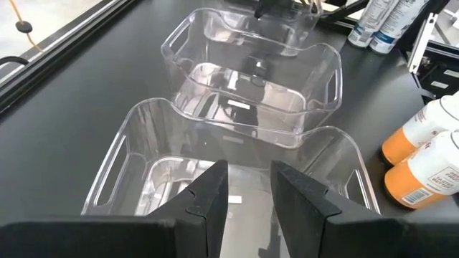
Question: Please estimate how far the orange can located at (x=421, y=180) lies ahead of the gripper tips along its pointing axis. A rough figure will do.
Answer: Approx. 0.16 m.

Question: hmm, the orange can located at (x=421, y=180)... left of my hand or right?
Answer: That's right.

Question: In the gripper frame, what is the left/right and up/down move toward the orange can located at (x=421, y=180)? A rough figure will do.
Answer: It's 0.23 m right and 0.11 m down.

